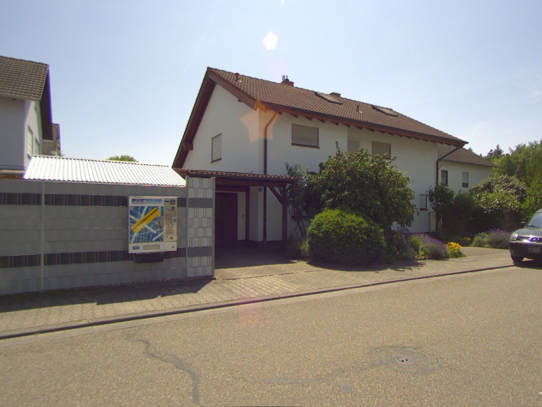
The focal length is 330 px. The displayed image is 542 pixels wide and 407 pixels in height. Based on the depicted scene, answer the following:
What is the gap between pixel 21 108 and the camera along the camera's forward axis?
13.7m

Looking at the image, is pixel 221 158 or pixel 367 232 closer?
pixel 367 232

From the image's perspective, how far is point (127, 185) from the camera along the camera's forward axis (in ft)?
21.1

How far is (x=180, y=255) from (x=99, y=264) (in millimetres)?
1491

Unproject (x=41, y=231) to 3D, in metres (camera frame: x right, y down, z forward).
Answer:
(-3.95, 0.46, 5.70)

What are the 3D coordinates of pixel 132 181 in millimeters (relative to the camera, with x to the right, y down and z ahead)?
(-2865, -432, 6893)

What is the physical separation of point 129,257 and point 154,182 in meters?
1.60

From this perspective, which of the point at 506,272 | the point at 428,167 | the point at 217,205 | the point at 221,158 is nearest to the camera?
the point at 506,272

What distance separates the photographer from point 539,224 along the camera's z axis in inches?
408

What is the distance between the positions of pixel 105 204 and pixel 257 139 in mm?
8060

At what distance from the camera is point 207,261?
719cm

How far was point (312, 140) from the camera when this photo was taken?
14.9 metres

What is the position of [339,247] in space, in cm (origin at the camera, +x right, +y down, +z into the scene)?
(187, 115, 903)

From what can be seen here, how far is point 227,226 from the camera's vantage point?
1383cm

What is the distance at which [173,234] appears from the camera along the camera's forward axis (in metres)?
6.70

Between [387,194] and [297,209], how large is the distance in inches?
126

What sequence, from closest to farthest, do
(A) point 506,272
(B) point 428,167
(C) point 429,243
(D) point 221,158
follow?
1. (A) point 506,272
2. (C) point 429,243
3. (D) point 221,158
4. (B) point 428,167

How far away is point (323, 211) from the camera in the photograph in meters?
9.96

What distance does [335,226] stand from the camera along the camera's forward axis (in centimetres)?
924

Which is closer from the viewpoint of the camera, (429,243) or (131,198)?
(131,198)

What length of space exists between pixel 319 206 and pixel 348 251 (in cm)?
310

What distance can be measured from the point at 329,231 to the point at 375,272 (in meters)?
1.68

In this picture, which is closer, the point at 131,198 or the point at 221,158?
the point at 131,198
